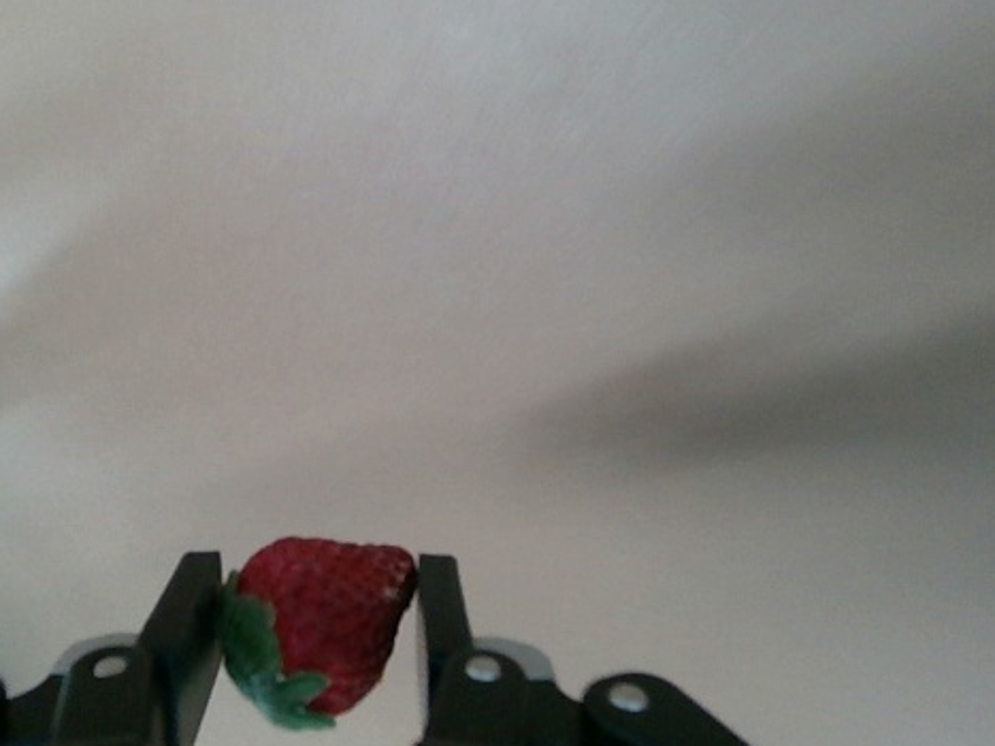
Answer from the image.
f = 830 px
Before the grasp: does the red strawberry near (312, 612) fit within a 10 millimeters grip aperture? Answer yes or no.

No.

